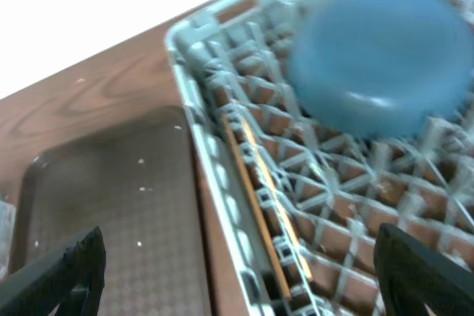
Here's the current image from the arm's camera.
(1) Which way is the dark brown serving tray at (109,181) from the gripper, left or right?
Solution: left
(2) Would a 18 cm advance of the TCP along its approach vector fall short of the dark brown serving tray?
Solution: yes
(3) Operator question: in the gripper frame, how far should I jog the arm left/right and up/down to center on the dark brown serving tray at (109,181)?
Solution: left 19.8 cm, then down 19.9 cm
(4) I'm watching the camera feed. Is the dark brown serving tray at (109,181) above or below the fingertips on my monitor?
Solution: above
